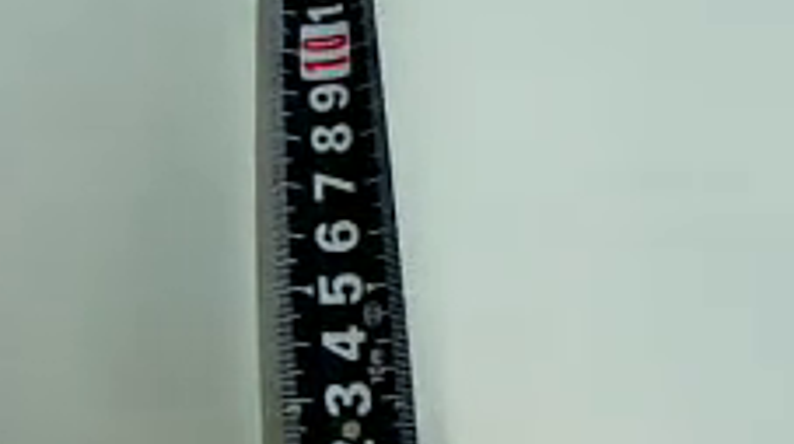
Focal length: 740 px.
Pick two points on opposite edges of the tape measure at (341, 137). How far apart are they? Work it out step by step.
True size ≈ 2.3 cm
Endpoints: (268, 145), (387, 133)
Apparent size = √((387 - 268)² + (145 - 133)²) = 120 px
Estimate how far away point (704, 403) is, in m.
0.141
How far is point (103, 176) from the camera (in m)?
0.149
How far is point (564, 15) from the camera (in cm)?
17.5
